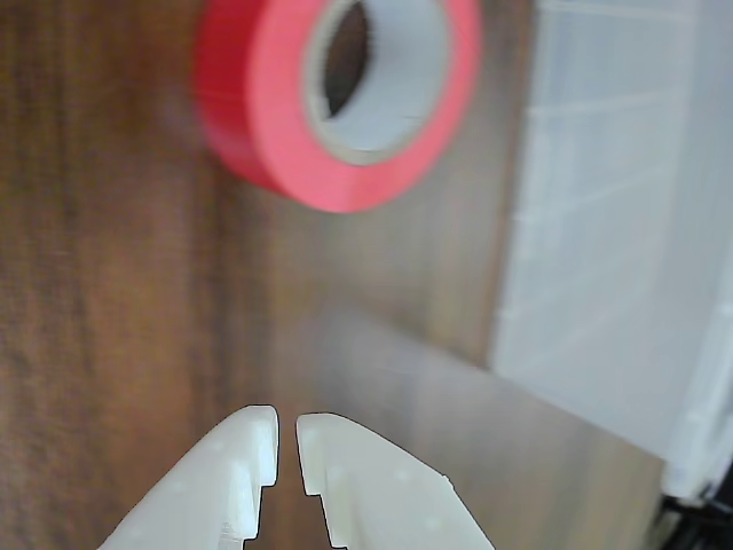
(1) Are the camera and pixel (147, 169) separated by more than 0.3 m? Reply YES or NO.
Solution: NO
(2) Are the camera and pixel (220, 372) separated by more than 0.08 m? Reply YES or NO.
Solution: YES
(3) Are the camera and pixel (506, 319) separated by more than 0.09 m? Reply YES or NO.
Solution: YES
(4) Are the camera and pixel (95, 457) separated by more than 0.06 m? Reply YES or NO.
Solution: YES
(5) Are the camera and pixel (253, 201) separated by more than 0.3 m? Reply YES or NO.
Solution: NO
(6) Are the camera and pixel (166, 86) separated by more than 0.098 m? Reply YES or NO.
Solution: YES
